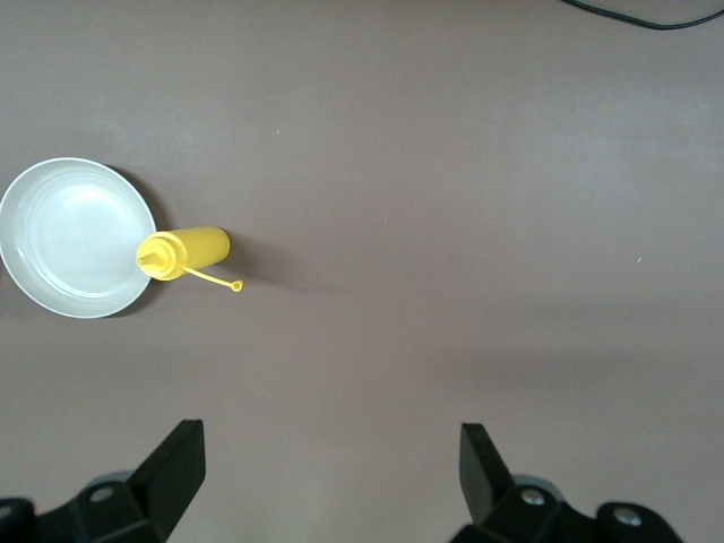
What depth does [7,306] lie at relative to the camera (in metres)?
0.574

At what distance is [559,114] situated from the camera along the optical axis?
0.524m

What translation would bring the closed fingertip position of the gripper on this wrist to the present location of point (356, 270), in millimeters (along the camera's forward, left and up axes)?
(394, -1, 63)

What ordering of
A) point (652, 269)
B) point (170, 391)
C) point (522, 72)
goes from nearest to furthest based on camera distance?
point (522, 72), point (652, 269), point (170, 391)

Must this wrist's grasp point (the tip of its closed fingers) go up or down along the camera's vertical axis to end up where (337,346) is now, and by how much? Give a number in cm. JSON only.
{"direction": "down", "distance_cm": 3.7}

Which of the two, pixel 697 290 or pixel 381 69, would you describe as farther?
pixel 697 290

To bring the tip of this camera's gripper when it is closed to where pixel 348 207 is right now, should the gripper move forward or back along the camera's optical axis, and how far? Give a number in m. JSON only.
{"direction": "forward", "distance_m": 0.381}

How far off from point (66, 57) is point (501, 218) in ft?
1.850

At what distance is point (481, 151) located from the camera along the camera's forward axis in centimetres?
53.2

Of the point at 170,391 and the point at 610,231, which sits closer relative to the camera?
the point at 610,231

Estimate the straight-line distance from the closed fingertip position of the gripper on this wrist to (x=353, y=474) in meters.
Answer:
0.495

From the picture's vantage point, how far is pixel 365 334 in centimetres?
57.2

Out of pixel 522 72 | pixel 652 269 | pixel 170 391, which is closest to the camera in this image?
pixel 522 72

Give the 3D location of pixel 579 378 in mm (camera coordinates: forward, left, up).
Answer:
(578, -286, -140)

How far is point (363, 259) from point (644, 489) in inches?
19.90

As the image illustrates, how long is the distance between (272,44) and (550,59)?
33.0cm

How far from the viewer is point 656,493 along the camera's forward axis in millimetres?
604

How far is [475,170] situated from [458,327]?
7.87 inches

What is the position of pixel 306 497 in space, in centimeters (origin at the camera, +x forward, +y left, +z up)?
(61.4, 8.3, -31.6)

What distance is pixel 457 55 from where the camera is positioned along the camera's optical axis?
515 millimetres

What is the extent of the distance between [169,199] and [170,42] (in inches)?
7.32

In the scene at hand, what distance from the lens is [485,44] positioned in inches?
20.17

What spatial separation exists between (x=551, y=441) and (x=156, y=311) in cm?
55.8

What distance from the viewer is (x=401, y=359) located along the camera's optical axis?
1.894 ft

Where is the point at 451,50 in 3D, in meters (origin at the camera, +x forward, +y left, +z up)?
(0.514, -0.103, 0.264)

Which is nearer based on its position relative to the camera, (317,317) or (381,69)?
(381,69)

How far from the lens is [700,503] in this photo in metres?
0.605
